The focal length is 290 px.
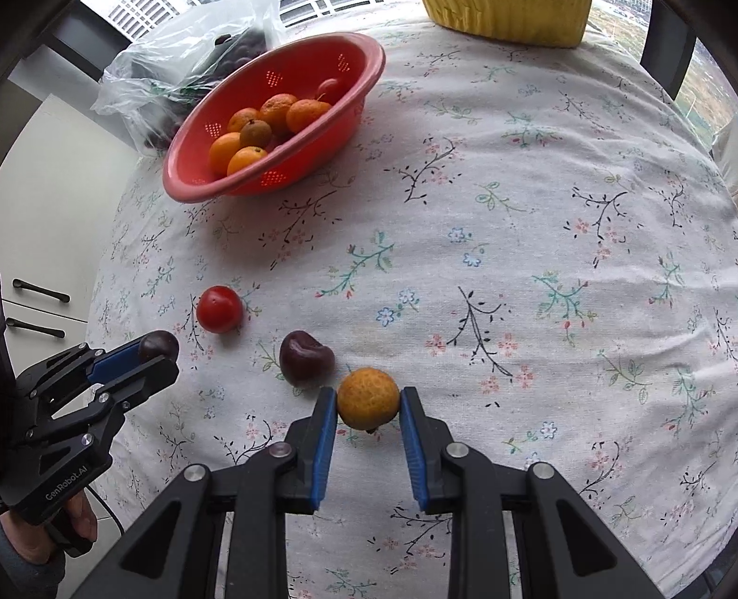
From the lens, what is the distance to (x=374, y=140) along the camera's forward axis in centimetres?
19.1

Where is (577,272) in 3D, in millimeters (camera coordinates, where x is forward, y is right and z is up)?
(129, 114, 17)

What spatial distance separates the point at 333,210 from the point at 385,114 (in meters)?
0.097

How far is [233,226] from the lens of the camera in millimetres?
209

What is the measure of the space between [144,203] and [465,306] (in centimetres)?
39.9

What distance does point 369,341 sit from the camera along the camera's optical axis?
15.1cm

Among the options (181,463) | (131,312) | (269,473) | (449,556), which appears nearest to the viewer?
(269,473)

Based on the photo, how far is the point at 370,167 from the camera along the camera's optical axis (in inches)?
7.26

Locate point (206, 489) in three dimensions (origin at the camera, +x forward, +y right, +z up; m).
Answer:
(0.056, -0.044, -0.050)

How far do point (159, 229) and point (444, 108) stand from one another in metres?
0.299

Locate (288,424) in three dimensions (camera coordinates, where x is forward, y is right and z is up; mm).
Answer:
(154, -47, -73)

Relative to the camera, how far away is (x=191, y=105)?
9.95 inches

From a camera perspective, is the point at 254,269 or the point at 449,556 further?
the point at 254,269

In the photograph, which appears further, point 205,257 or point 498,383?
point 205,257

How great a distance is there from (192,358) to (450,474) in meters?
0.198

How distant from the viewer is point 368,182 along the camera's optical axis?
0.182 metres

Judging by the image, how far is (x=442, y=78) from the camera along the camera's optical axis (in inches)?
7.56

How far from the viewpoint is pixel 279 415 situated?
0.156 m

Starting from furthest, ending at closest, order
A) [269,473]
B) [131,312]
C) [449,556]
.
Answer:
[131,312] → [449,556] → [269,473]

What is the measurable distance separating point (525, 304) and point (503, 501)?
100 mm

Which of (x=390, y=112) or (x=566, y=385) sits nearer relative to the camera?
(x=566, y=385)

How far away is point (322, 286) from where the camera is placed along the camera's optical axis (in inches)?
6.64

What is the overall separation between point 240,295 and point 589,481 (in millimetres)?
244
